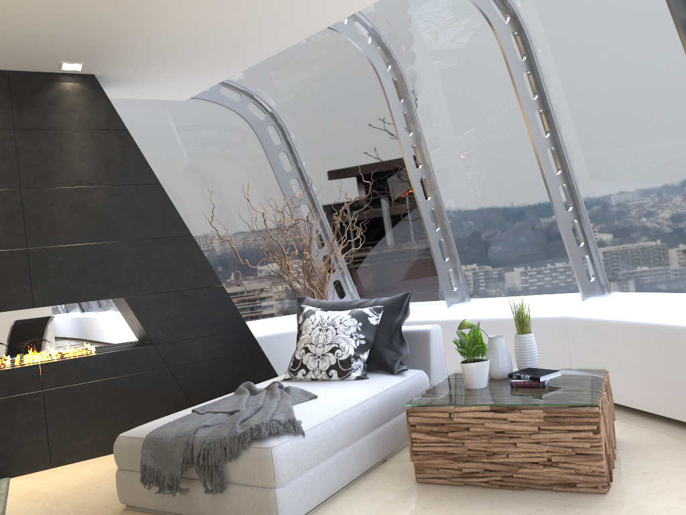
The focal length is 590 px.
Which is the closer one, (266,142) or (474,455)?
(474,455)

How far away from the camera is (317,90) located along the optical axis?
577cm

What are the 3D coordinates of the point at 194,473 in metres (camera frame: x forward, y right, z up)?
(2.96, -0.74, -1.07)

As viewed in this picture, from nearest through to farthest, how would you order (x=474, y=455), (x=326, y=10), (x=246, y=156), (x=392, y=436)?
(x=474, y=455)
(x=392, y=436)
(x=326, y=10)
(x=246, y=156)

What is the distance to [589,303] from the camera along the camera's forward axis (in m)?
4.49

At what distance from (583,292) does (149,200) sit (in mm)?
3487

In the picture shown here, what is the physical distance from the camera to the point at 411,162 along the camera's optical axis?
5220mm

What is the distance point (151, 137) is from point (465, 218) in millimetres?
3057

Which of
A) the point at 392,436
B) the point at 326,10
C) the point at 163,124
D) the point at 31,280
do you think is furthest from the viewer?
the point at 163,124

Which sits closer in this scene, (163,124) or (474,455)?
(474,455)

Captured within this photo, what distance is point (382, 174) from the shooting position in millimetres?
5732

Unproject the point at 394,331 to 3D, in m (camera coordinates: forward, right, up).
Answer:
(4.11, 0.35, -0.51)

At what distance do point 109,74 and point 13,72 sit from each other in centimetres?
66

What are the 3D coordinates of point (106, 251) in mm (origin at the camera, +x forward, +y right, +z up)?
(4551, -1809, 44)

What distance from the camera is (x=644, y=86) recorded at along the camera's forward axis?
3.66 meters

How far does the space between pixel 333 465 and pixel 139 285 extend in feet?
7.76

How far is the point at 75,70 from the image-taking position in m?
4.47

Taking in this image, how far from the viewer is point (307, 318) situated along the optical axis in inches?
167

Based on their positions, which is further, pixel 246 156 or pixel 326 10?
pixel 246 156

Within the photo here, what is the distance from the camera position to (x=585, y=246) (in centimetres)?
468

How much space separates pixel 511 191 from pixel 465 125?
673 millimetres

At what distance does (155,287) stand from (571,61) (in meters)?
3.51

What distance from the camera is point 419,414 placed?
3.14 metres
